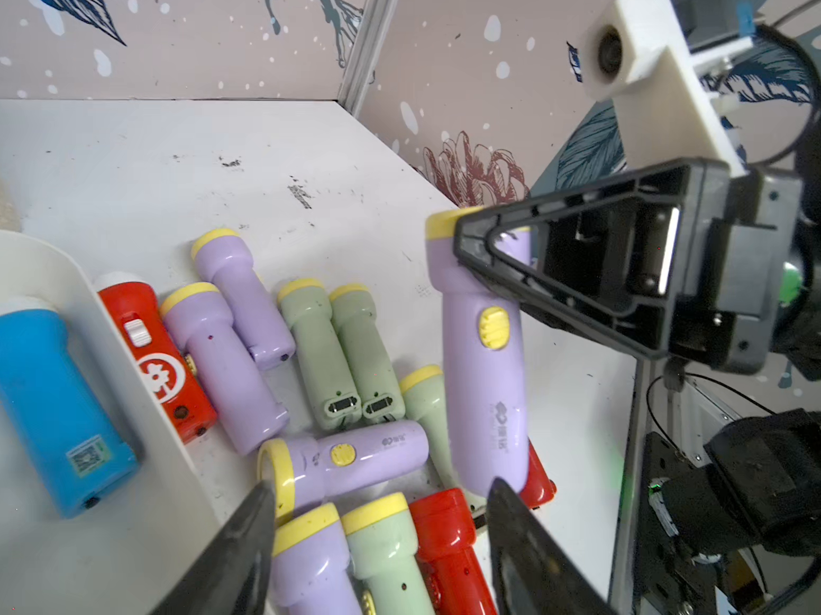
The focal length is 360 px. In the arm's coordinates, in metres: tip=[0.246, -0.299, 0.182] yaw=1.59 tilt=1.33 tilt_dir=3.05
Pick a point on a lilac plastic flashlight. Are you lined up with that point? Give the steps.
Lilac plastic flashlight: pixel (481, 323)
Where the gripper would land, going straight down: (262, 606)
Gap right in the image ≈ 0.042 m
Gap up in the image ≈ 0.064 m
Image right, in the arm's axes = (cos(yaw), sin(yaw)) = (cos(1.59), sin(1.59)) = (-0.019, 1.000)
Image up, in the arm's axes = (-sin(yaw), cos(yaw)) = (-1.000, -0.019)
Move = gap right × image right + gap up × image up = 0.042 × (-0.019, 1.000) + 0.064 × (-1.000, -0.019) = (-0.065, 0.041) m
New position = tip + move = (0.246, -0.299) + (-0.065, 0.041) = (0.181, -0.258) m
Length of the move = √((-0.065)² + 0.041²) = 0.077 m
Lined up (within 0.02 m)? 0.077 ≥ 0.02, so no
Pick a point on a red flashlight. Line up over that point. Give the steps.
Red flashlight: pixel (125, 292)
Where the gripper would land, going straight down: (262, 606)
Gap right in the image ≈ -0.133 m
Gap up in the image ≈ 0.141 m
Image right, in the arm's axes = (cos(yaw), sin(yaw)) = (cos(1.59), sin(1.59)) = (-0.019, 1.000)
Image up, in the arm's axes = (-sin(yaw), cos(yaw)) = (-1.000, -0.019)
Move = gap right × image right + gap up × image up = -0.133 × (-0.019, 1.000) + 0.141 × (-1.000, -0.019) = (-0.138, -0.136) m
New position = tip + move = (0.246, -0.299) + (-0.138, -0.136) = (0.108, -0.435) m
Length of the move = √((-0.138)² + (-0.136)²) = 0.194 m
Lined up already (within 0.02 m)? 0.194 ≥ 0.02, so no
